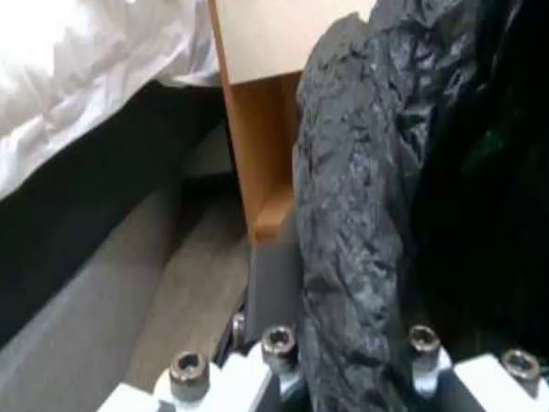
Would you say the spot at pixel (319, 279) sits under 5 cm away from the camera? Write 1 for yes and 0 for no. 0
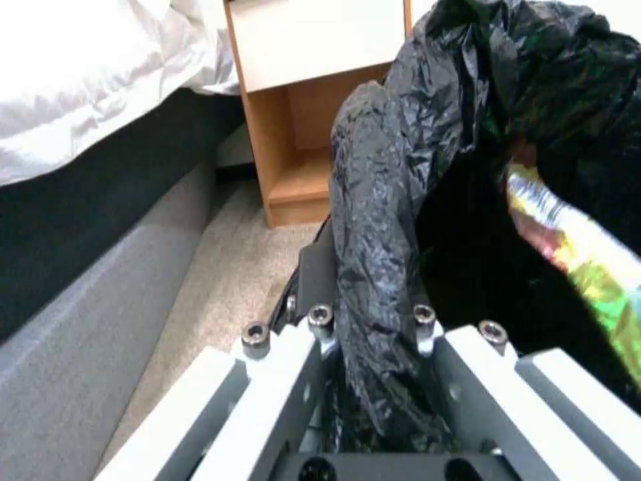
Would you say the spot at pixel (218, 228) sits under 200 cm away from the camera? Write 1 for yes and 0 for no. 1
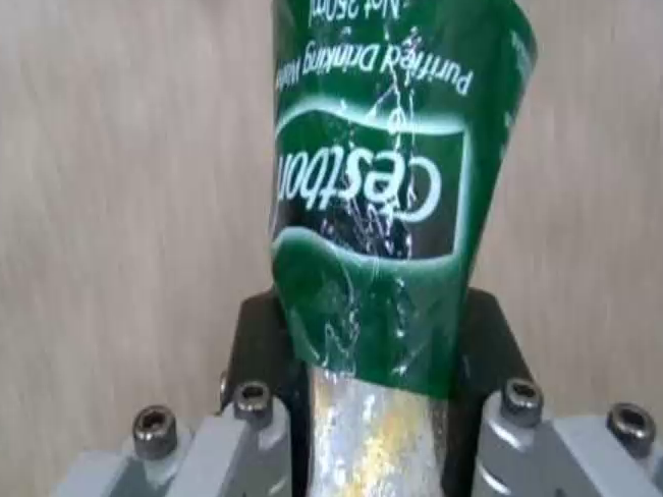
Would you say the spot at pixel (657, 23) sits under 20 cm away from the camera? Write 1 for yes and 0 for no. 0
